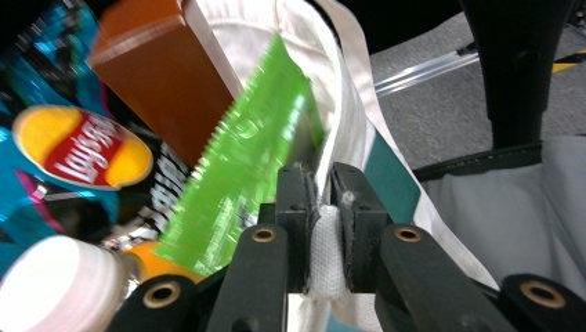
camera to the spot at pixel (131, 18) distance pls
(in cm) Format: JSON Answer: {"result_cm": 13.8}
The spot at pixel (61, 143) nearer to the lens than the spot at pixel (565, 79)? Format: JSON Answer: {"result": true}
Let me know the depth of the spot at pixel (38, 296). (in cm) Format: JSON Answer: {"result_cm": 8.9}
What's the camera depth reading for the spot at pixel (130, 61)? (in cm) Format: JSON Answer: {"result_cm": 13.5}
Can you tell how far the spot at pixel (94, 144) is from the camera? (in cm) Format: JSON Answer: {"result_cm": 15.2}
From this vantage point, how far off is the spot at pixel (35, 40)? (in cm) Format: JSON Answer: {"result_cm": 15.7}
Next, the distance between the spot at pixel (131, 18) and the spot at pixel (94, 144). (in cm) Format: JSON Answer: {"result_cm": 6.5}
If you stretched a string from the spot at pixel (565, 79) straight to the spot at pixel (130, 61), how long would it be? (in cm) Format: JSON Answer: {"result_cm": 117.2}
